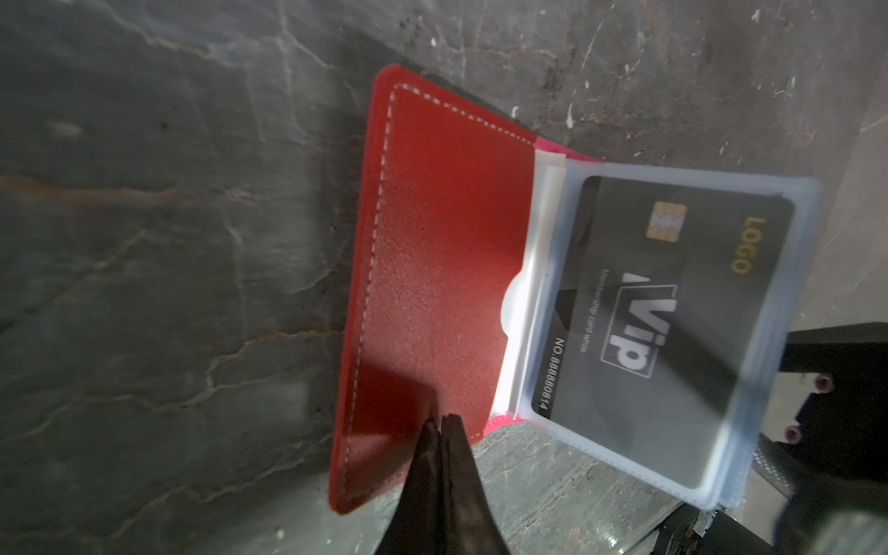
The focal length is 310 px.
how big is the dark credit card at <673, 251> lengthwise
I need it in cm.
8.4 cm
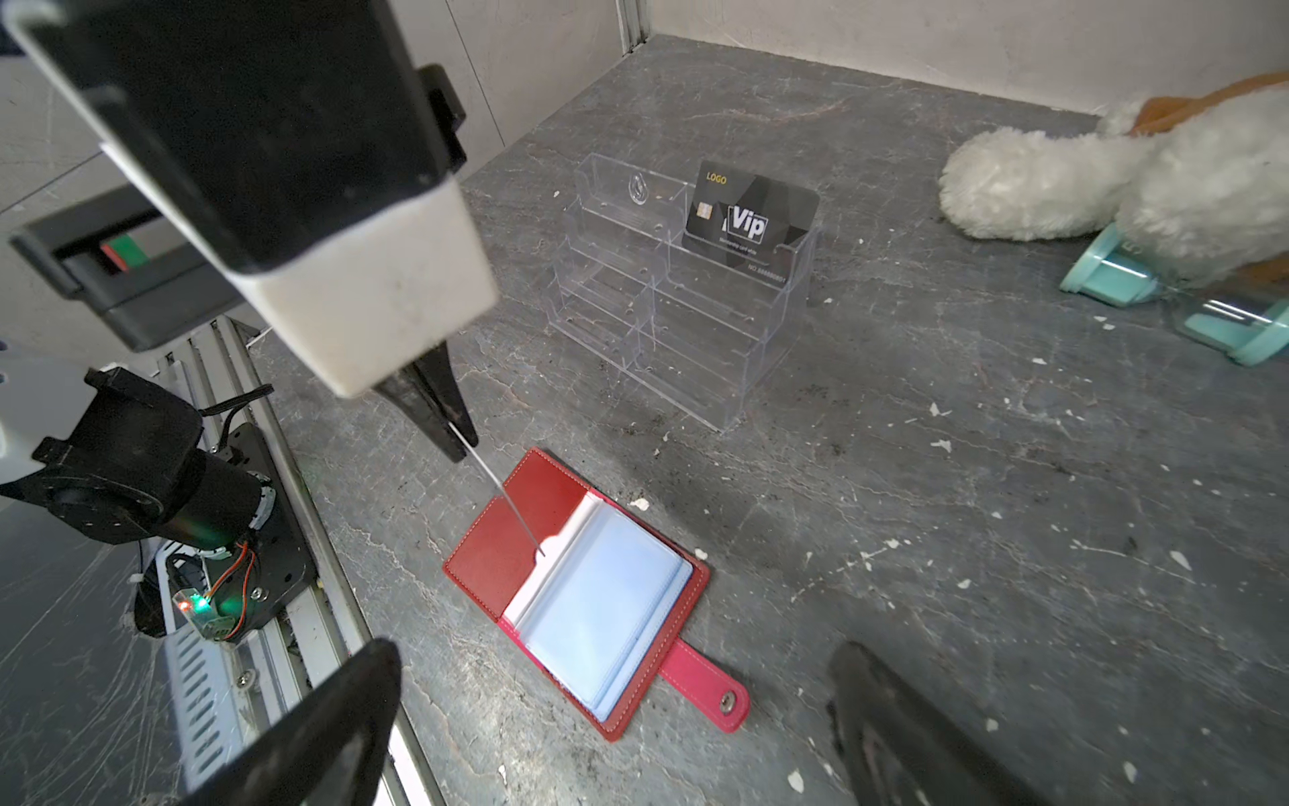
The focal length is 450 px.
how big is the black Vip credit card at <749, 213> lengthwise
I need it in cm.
8.1 cm
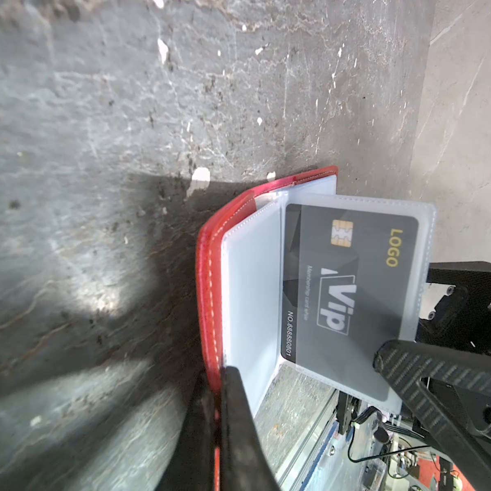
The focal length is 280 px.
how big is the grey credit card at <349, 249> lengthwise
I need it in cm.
8.2 cm
